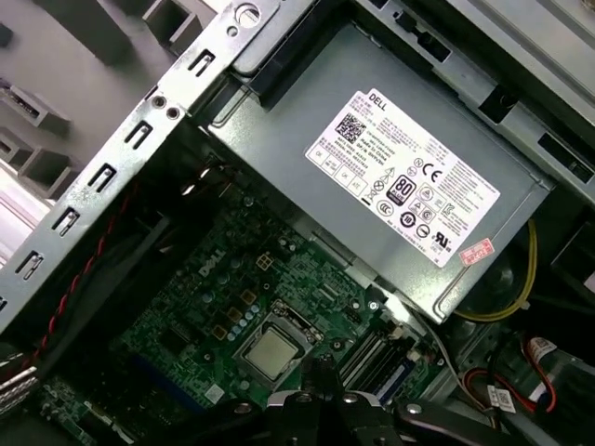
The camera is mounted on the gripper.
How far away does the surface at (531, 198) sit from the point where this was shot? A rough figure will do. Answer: Roughly 160mm.
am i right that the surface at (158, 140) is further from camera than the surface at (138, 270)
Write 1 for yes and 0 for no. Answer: 0
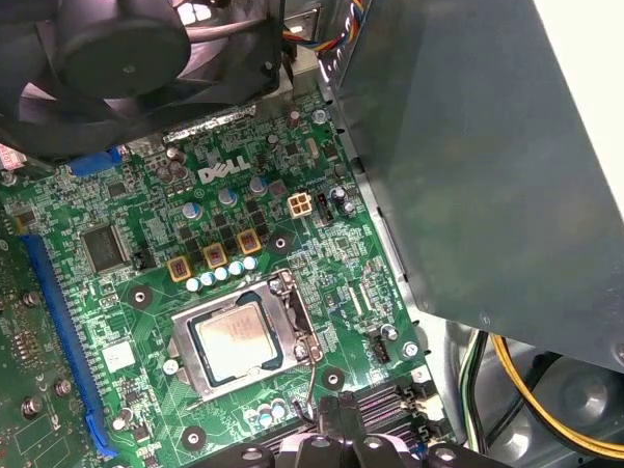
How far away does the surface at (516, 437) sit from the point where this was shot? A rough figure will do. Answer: Roughly 227mm.
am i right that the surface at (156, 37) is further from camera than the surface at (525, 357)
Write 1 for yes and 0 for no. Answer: 0
